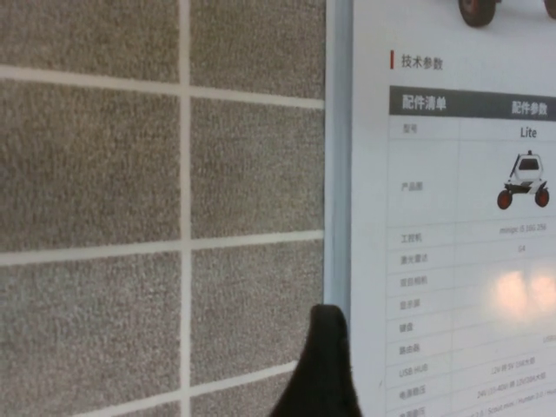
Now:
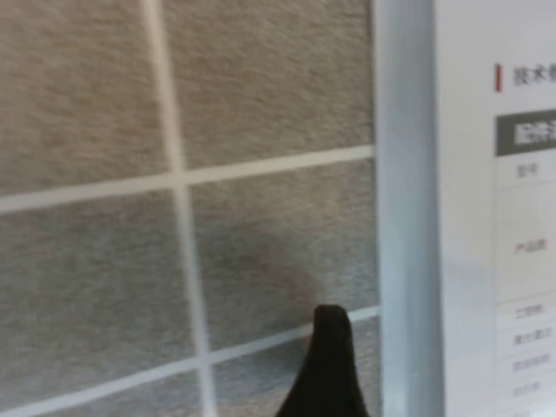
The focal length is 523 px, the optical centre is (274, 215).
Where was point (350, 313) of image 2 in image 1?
[299, 231]
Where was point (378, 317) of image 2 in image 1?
[319, 241]
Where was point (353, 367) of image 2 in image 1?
on the gripper
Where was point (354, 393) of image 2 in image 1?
on the gripper
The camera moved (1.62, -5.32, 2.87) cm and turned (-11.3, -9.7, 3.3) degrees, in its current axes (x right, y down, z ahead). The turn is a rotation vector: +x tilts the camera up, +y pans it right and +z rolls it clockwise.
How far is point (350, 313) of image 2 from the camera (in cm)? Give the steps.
Match in image 1: (299, 231)
Lens distortion: small
Corrected for the turn = (299, 231) rotated by (11.3, 9.7, -3.3) degrees = (388, 122)
Shift in y = 122 - 313 = -191 px
Pixels from centre = 122 - 215 = -93 px
Depth = (focal length * move down - pixels from centre * move ahead) / shift = (523 * (-5.32) - (-93) * 2.87) / (-191) = (-2782.36 - (-266.91)) / (-191) = -2515.45 / (-191) = 13.2 cm
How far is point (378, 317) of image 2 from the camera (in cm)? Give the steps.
Match in image 1: (319, 241)
Lens distortion: small
Corrected for the turn = (319, 241) rotated by (11.3, 9.7, -3.3) degrees = (410, 131)
Shift in y = 131 - 317 = -186 px
Pixels from centre = 131 - 215 = -84 px
Depth = (focal length * move down - pixels from centre * move ahead) / shift = (523 * (-5.32) - (-84) * 2.87) / (-186) = (-2782.36 - (-241.08)) / (-186) = -2541.28 / (-186) = 13.7 cm
